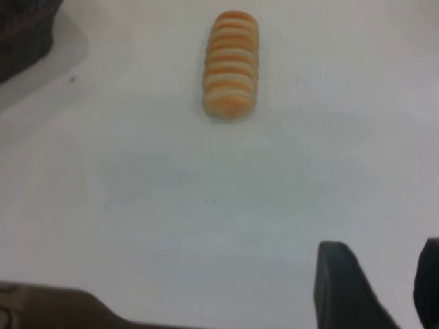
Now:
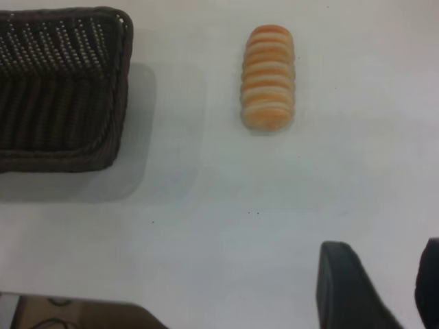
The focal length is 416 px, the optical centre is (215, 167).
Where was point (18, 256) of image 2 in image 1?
out of view
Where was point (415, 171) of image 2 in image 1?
[369, 166]
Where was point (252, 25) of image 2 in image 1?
[218, 9]
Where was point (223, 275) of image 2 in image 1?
[177, 263]
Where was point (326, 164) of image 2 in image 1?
[285, 155]
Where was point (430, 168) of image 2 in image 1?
[383, 164]
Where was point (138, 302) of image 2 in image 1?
[86, 289]
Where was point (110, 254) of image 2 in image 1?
[58, 238]
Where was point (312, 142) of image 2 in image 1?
[272, 133]
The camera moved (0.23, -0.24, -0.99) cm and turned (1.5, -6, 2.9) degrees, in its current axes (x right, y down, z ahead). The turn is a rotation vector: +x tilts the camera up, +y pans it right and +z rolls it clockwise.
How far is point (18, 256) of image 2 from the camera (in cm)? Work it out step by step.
Same point in image 1: out of view, so can't triangulate
Depth by eye ≈ 46.6 cm
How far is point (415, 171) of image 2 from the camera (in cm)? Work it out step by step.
Same point in image 1: (369, 166)
Lens distortion: small
Corrected for the turn = (369, 166) rotated by (-1.5, 6, -2.9) degrees = (421, 168)
Disparity in x = 421 - 415 = 6 px, too small to triangulate
Depth by eye ≈ 46.2 cm
